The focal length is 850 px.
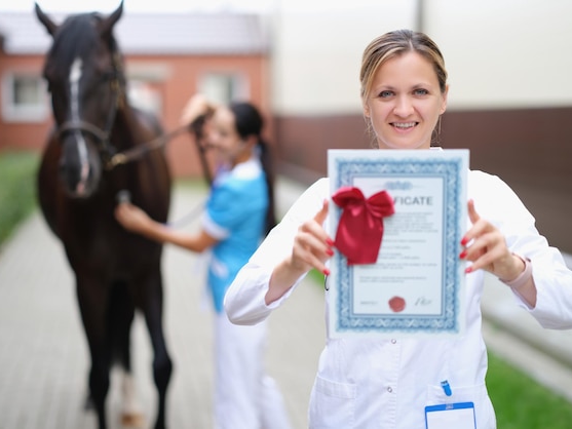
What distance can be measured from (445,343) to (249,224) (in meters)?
2.28

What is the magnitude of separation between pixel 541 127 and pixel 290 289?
5488 mm

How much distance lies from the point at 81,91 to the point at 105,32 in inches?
15.9

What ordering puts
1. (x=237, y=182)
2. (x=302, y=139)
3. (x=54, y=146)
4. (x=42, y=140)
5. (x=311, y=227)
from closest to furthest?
(x=311, y=227) < (x=237, y=182) < (x=54, y=146) < (x=302, y=139) < (x=42, y=140)

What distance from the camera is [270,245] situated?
203 cm

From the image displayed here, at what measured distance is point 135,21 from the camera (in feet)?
92.7

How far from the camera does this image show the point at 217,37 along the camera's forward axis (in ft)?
91.5

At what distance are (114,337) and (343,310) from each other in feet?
12.2

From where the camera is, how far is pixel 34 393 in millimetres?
5708

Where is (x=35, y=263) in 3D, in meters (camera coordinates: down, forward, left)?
(0.65, 11.30, 3.33)

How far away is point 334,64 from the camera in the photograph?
1533 cm

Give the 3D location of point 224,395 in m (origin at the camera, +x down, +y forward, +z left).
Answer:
(0.85, 3.98, 0.29)

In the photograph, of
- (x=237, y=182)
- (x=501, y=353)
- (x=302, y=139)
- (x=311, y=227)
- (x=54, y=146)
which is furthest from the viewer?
(x=302, y=139)

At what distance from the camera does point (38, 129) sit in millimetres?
26007

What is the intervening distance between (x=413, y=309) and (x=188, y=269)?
9.59 metres

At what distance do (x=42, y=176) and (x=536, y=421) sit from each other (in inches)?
130

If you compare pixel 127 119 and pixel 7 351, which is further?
pixel 7 351

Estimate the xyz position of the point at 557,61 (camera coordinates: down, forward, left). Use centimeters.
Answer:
(-119, 665, -211)

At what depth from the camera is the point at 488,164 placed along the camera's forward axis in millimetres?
8090

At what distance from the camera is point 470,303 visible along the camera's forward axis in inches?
76.9

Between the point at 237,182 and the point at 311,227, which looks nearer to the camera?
the point at 311,227

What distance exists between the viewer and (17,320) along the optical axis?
8013mm
